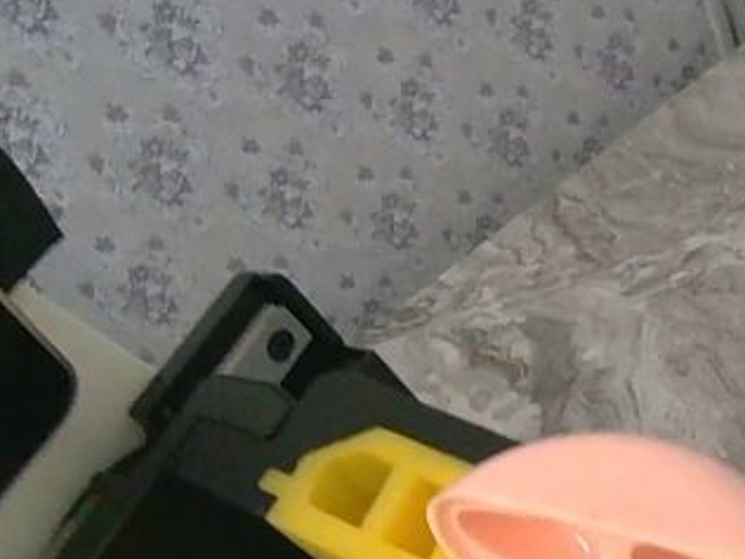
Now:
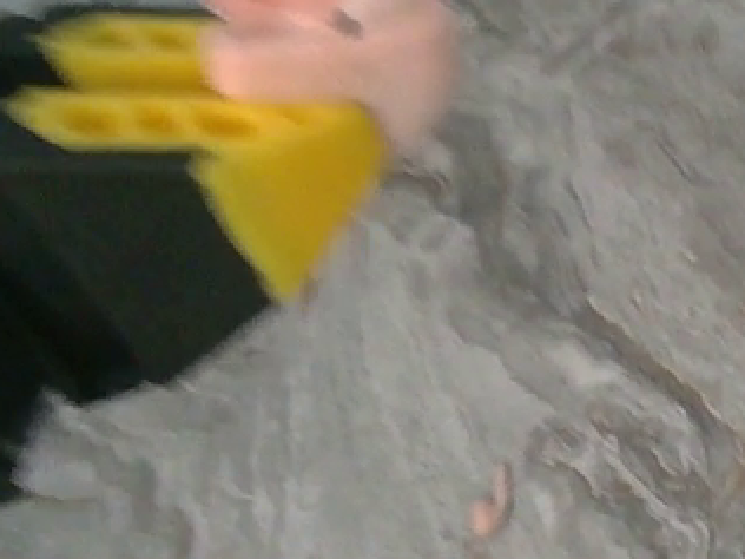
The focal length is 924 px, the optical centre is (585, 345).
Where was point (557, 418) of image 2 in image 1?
out of view
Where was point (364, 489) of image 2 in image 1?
out of view
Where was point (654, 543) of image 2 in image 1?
out of view
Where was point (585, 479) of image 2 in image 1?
out of view
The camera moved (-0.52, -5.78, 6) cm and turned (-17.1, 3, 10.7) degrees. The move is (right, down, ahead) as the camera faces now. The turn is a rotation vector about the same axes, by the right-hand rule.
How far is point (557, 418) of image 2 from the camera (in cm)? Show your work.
Same point in image 1: out of view, so can't triangulate
Depth by eye ~ 40.6 cm
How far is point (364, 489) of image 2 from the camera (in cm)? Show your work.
Same point in image 1: out of view, so can't triangulate
Depth by eye ~ 43.8 cm
